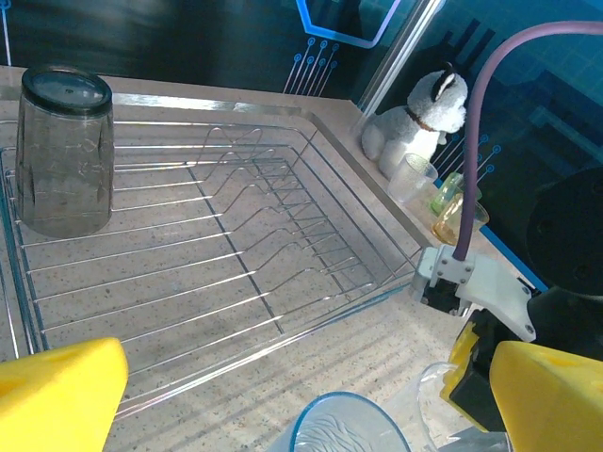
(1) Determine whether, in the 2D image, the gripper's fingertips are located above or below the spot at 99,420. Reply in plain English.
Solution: The gripper's fingertips appear above the spot at 99,420 in the 2D image.
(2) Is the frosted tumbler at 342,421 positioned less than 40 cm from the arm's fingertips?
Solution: yes
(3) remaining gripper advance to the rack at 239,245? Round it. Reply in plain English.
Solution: To be level with the rack at 239,245, the gripper must still advance 34 cm.
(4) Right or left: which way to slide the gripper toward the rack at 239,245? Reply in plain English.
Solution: In the photo, the rack at 239,245 is found to the left of the gripper.
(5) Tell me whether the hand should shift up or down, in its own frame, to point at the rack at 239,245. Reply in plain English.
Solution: In the tool frame, the vertical direction toward the rack at 239,245 is down.
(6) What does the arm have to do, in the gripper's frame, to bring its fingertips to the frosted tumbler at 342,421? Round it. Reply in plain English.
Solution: Using the gripper's own axes, the move from the fingertips to the frosted tumbler at 342,421 is 2 cm to the right, 14 cm down and 8 cm forward.
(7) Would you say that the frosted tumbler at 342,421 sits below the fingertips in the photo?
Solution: Yes.
